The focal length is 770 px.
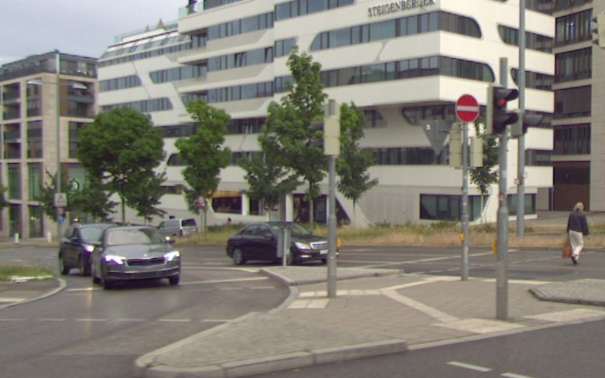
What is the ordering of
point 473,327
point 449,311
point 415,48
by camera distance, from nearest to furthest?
point 473,327 → point 449,311 → point 415,48

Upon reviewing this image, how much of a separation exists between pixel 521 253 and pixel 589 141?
5166 centimetres

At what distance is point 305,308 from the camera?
1074cm

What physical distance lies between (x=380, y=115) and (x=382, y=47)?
247 inches

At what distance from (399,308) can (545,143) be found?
54.5 meters

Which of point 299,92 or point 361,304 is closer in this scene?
point 361,304

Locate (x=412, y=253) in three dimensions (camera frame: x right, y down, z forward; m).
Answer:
(3.85, 2.13, 26.29)

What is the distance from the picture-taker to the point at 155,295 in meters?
15.1

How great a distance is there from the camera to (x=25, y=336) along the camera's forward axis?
30.8ft

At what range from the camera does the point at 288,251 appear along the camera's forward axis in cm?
2173

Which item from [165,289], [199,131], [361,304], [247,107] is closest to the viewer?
[361,304]

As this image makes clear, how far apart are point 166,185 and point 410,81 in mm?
32424

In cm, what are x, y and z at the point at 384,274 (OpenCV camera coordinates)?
(192, 190, 1773)

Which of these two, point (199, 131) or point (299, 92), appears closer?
point (299, 92)

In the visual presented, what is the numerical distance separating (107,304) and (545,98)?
54325 mm

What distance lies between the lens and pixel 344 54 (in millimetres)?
60544

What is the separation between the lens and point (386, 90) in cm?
5705

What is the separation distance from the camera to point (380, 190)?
61.9 m

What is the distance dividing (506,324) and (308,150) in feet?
96.5

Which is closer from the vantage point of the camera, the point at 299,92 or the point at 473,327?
the point at 473,327

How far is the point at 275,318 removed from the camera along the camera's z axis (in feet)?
29.5

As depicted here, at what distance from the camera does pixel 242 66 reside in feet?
242

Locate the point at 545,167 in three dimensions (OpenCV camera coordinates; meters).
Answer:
(20.05, -1.70, 61.62)
